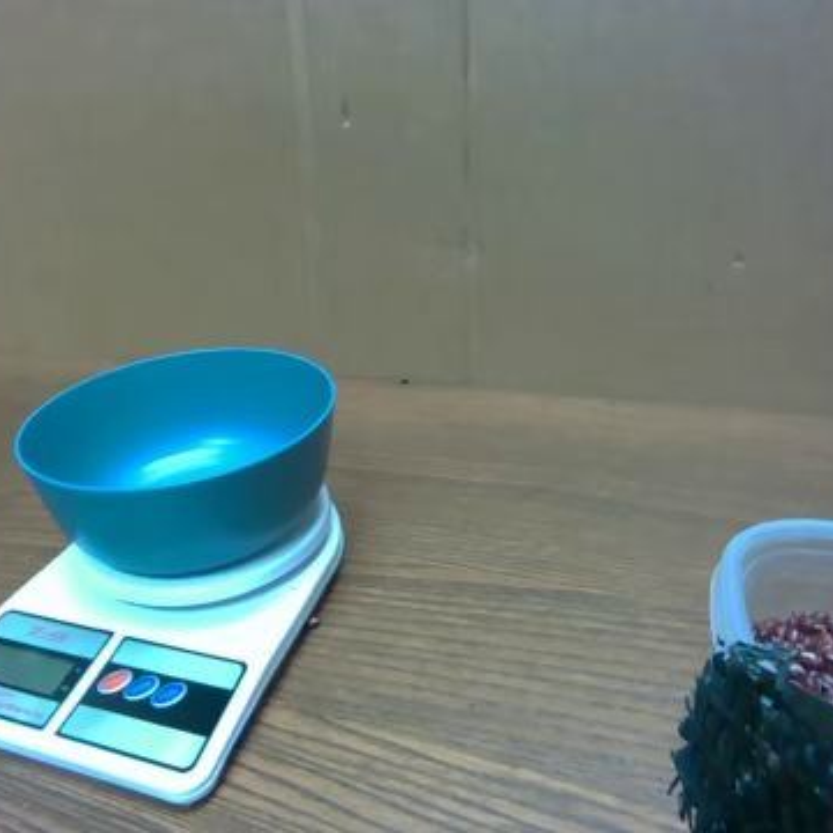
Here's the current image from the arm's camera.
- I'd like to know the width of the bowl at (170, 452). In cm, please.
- About 14 cm, judging by the image.
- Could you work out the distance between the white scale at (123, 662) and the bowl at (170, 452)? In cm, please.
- I'd say 15 cm.
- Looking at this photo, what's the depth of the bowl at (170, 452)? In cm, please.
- Estimated at 47 cm.
